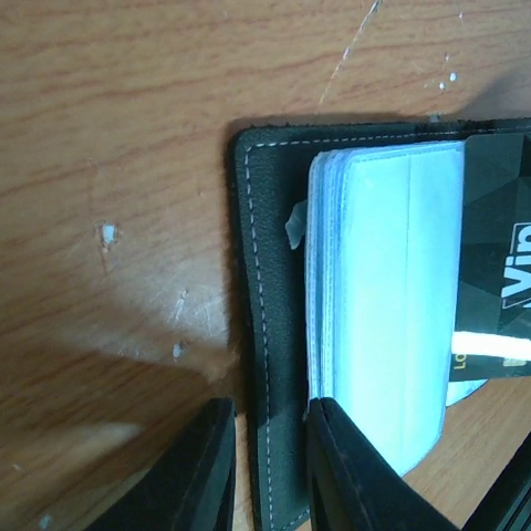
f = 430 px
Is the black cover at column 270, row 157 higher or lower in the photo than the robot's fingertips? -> Higher.
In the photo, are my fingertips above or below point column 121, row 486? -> Above.
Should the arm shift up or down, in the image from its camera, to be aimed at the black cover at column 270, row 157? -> Up.
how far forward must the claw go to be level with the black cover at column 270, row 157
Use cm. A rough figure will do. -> 2 cm.
